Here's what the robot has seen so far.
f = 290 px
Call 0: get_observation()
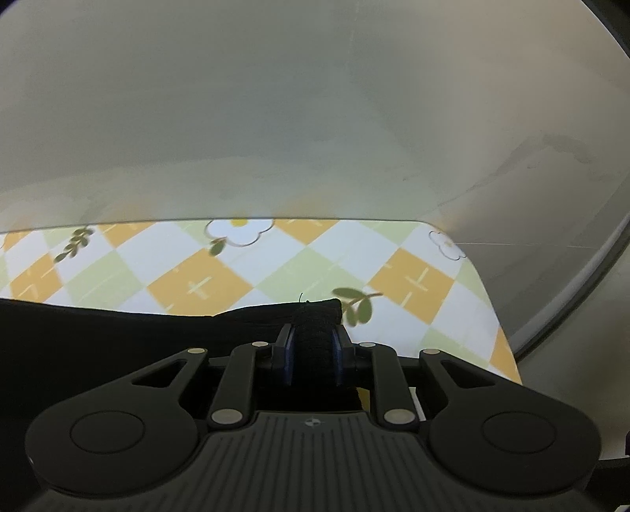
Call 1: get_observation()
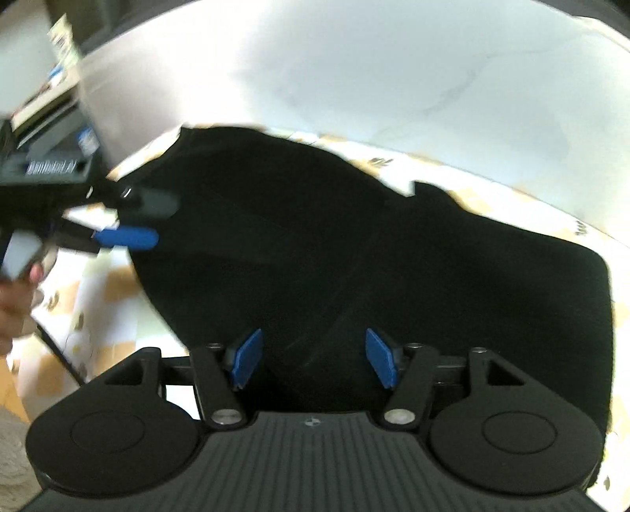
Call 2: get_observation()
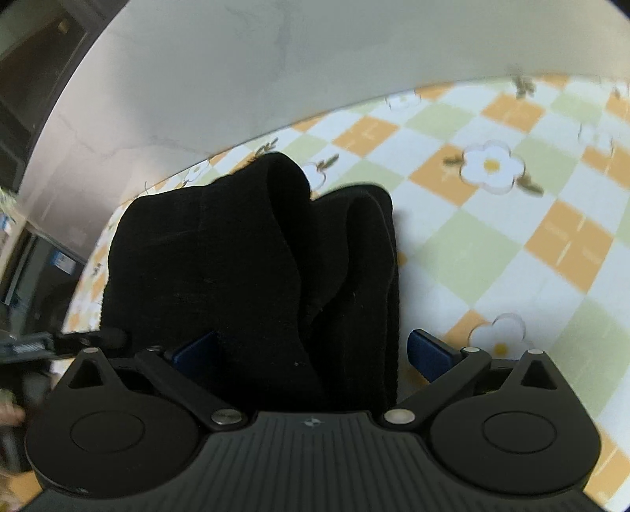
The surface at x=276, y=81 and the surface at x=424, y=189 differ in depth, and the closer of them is the surface at x=424, y=189.
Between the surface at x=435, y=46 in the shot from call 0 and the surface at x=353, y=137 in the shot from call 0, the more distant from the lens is the surface at x=353, y=137 in the shot from call 0.
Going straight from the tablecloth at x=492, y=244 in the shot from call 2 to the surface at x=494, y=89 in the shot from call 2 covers 180mm.
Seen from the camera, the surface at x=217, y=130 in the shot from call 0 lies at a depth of 160mm.
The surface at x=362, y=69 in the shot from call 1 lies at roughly 330mm from the camera.
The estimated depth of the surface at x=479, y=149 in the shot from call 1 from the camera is 332mm.
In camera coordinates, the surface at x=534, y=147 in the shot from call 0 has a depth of 177mm.
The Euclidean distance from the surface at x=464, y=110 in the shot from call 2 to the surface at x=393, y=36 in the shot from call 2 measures 105mm.
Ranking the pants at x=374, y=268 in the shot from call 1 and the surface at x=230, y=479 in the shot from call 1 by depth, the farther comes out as the pants at x=374, y=268 in the shot from call 1.
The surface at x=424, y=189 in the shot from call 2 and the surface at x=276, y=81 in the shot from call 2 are 223mm apart.
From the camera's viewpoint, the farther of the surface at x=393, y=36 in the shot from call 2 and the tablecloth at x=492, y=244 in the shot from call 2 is the surface at x=393, y=36 in the shot from call 2.
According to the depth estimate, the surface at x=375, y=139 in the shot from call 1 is 409mm from the camera.
